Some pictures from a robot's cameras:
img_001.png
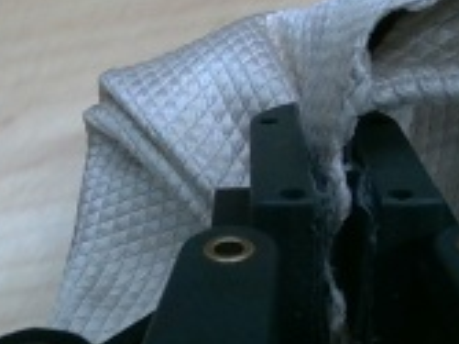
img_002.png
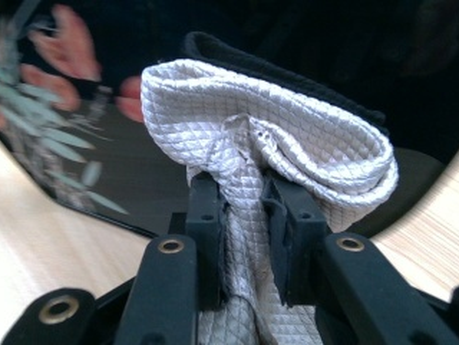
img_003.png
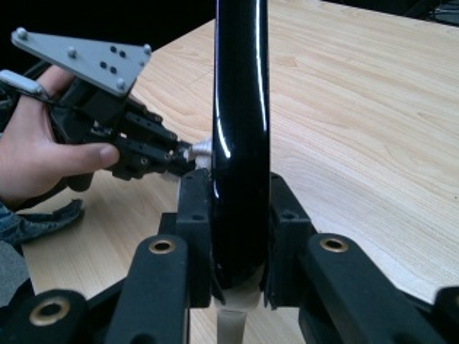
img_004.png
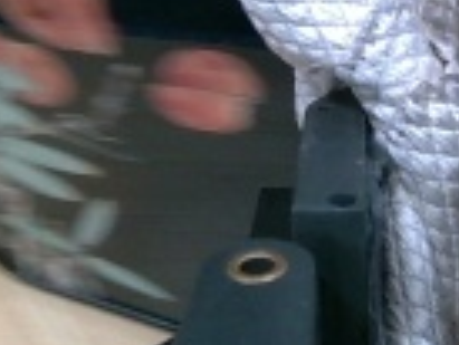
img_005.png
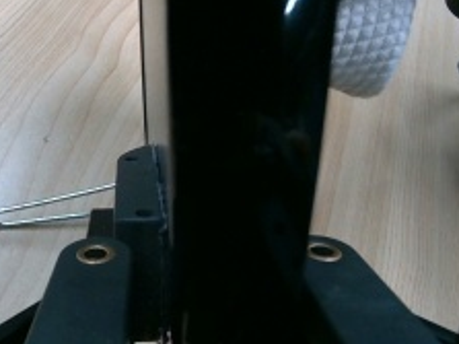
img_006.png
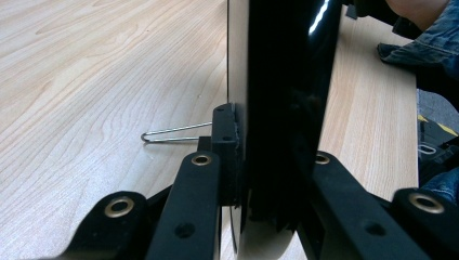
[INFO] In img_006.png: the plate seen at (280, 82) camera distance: 5 centimeters
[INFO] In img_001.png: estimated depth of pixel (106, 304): 11 centimeters
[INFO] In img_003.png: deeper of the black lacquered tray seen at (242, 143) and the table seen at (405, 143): the table
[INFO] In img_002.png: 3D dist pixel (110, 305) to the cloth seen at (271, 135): 6 centimeters
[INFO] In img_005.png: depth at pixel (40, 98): 24 centimeters
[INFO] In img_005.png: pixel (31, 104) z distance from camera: 23 centimeters
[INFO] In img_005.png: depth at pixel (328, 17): 5 centimeters
